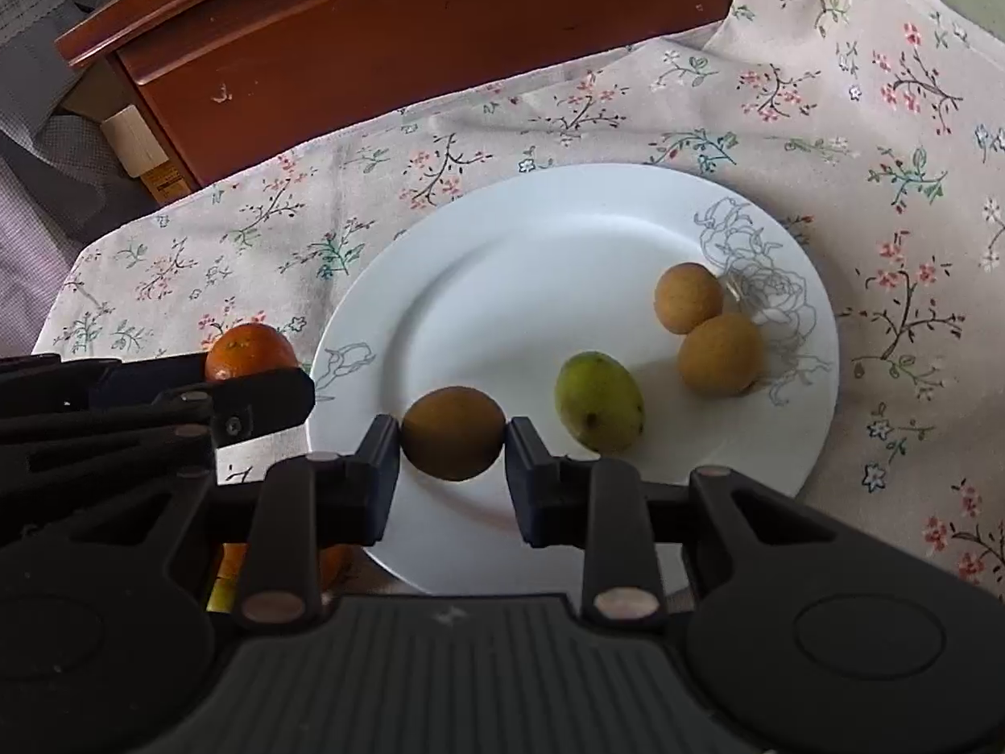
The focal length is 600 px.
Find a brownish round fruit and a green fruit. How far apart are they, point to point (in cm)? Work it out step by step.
Brownish round fruit: at (452, 433), depth ~ 13.5 cm
Green fruit: at (597, 401), depth ~ 18.1 cm
Gap in the image plane ~ 4.5 cm
Depth gap = 18.1 - 13.5 = 4.6 cm
Distance = sqrt(gap in the image plane**2 + depth gap**2) = sqrt(4.5**2 + 4.6**2) = 6.4 cm
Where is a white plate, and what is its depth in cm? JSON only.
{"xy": [762, 457], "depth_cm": 16.5}
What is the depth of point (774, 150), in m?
0.258
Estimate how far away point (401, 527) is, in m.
0.189
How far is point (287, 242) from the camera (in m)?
0.347
